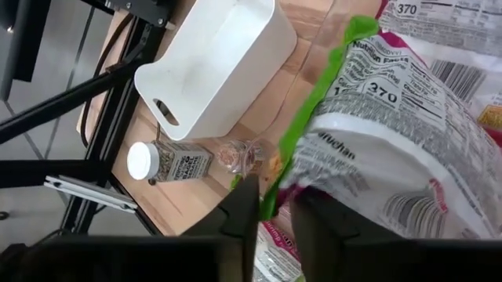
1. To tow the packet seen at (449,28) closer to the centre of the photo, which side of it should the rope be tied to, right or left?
left
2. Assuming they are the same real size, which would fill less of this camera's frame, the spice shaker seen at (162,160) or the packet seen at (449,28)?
the spice shaker
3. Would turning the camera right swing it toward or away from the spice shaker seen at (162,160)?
away from
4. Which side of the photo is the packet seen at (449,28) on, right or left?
right
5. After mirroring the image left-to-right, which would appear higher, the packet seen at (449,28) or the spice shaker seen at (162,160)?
the packet
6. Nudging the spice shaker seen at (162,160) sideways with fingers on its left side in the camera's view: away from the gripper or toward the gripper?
toward the gripper
